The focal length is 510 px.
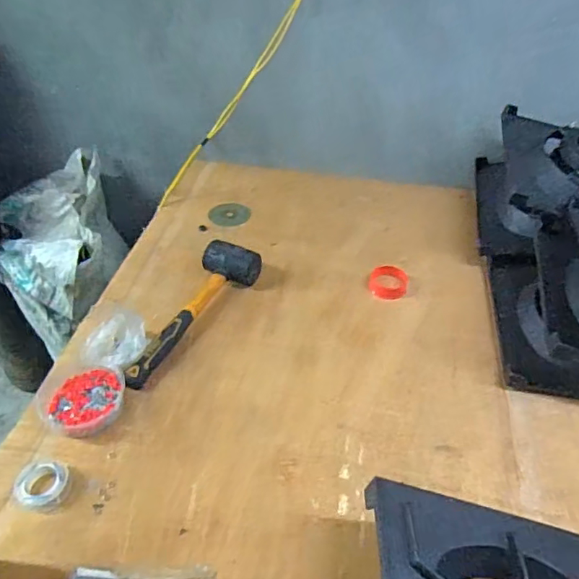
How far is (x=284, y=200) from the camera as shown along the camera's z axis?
1.127 m

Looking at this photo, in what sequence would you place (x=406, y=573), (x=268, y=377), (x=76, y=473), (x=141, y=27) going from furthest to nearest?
(x=141, y=27) > (x=268, y=377) > (x=76, y=473) > (x=406, y=573)

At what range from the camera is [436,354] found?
802 millimetres

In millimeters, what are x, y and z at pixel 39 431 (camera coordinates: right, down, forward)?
(-335, 190, 686)

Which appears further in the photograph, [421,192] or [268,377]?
[421,192]

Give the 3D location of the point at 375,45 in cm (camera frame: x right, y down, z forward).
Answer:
(17.8, -50.4, 105.5)

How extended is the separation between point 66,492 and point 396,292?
58.4 cm

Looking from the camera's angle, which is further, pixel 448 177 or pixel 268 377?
pixel 448 177

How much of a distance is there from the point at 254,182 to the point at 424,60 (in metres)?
0.434

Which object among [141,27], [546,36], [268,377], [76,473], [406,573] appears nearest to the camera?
[406,573]

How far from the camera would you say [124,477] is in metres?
0.641

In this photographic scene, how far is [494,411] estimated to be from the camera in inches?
28.35

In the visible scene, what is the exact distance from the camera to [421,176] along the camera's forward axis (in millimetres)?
1164

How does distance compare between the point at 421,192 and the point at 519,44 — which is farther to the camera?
the point at 421,192

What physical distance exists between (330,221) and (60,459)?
66.2 cm

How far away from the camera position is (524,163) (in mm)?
911

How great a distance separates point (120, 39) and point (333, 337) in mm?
797

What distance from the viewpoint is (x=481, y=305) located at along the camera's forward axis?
2.874 ft

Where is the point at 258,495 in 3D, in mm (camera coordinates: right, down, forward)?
(-39, 256, 634)

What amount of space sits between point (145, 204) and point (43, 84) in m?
0.354

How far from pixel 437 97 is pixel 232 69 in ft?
1.482

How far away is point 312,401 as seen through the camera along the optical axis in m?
0.732

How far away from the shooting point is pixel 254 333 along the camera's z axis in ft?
2.691
